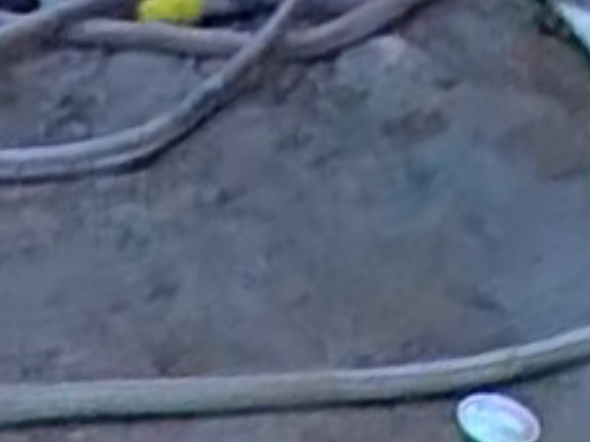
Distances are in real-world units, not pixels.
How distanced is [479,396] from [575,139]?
0.402m

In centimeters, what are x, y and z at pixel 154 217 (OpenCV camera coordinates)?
(-12.5, -0.3, 151.6)

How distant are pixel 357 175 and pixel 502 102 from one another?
0.564 ft

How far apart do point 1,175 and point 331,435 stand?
42.9 centimetres

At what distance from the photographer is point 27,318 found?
141.2cm

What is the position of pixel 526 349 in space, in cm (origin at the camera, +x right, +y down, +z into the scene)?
(18.0, 10.0, 135.1)

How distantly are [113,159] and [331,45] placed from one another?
28.3cm

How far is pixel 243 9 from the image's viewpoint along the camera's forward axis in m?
1.781

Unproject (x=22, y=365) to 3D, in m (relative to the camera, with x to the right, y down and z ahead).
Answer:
(-0.219, 0.116, 1.361)

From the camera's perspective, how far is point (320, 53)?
1.703 meters

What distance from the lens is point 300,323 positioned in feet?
4.683

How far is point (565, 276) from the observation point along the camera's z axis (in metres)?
1.485

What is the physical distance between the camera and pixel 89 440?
4.224 feet

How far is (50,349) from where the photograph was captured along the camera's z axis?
1.379m

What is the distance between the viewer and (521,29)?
1.723 metres

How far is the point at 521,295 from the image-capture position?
1.476 m

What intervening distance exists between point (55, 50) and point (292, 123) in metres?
0.245
